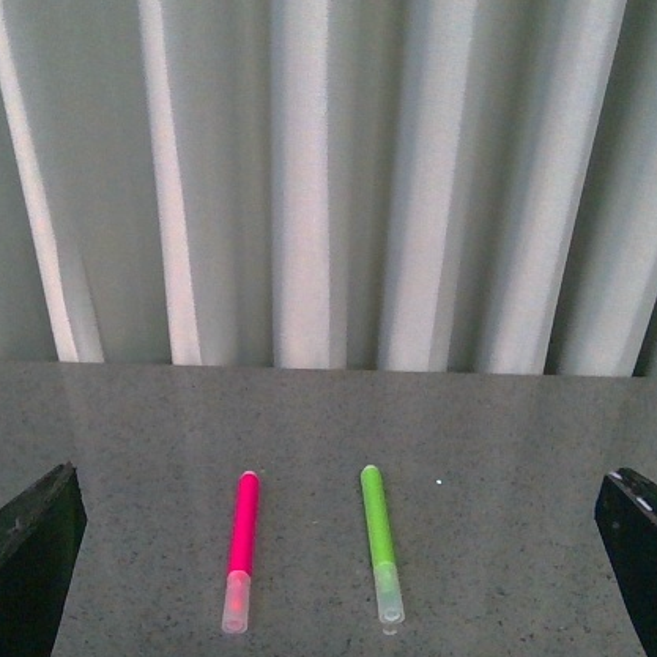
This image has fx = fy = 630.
the pink pen at pixel (243, 530) alignment move from the gripper axis:
3 centimetres left and 26 centimetres down
the pink pen at pixel (243, 530) depth along approach from fingertips:
24 centimetres
